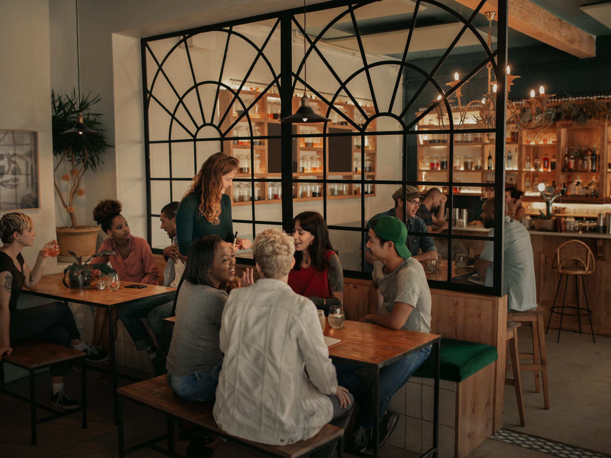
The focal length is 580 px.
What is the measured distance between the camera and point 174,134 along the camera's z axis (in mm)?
5662

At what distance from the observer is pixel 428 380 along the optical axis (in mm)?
3254

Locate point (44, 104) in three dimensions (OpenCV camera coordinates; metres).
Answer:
(-2.13, -1.02, 4.80)

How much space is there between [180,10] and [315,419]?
145 inches

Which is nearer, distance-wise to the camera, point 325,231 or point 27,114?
point 325,231

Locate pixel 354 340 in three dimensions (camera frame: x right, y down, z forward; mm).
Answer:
(246, 557, 2887)

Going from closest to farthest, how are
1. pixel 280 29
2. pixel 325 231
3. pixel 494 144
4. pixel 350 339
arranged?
1. pixel 350 339
2. pixel 325 231
3. pixel 280 29
4. pixel 494 144

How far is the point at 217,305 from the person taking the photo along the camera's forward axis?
2739 mm

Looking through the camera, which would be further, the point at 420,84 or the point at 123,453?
the point at 420,84

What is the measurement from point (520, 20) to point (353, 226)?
311 centimetres

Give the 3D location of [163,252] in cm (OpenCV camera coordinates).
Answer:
(-124, 21, 511)

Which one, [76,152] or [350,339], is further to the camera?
[76,152]

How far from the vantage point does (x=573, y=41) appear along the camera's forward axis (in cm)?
745

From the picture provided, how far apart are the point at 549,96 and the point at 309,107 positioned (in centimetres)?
333

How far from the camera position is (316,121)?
366 centimetres

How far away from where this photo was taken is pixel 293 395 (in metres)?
2.25

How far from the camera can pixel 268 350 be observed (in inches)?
87.7

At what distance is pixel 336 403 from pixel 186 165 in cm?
372

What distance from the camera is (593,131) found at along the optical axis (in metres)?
8.47

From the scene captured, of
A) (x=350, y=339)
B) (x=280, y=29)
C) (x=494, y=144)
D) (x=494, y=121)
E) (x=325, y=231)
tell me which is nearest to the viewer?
(x=350, y=339)

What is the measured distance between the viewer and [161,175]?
5700 millimetres

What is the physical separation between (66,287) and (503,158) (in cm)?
314

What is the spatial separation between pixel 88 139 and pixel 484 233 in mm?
3582
